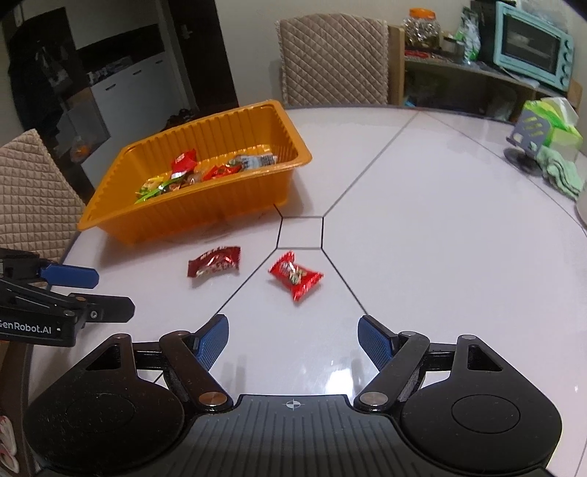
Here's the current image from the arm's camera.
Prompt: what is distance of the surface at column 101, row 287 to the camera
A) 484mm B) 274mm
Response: B

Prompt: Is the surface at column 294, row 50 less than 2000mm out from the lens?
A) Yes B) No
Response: A

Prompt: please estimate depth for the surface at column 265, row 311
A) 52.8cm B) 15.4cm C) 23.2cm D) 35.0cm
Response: C

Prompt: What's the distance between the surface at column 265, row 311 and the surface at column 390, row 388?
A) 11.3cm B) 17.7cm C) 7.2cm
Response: B

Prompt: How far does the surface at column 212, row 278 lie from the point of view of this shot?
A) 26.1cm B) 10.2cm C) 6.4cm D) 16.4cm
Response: A

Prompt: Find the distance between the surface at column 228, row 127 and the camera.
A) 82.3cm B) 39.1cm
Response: B

